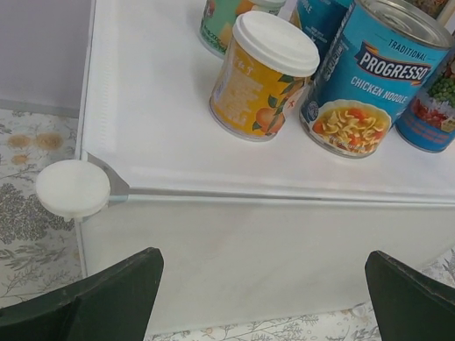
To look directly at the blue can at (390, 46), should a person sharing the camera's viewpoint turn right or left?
Right.

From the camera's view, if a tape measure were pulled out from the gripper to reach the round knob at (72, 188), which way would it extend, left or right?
Left.

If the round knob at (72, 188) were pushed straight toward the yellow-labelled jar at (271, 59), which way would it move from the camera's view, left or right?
Right.

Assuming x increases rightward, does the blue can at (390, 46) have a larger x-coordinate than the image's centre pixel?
Yes.

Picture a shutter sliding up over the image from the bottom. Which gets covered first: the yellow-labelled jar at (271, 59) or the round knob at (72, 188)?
The round knob.

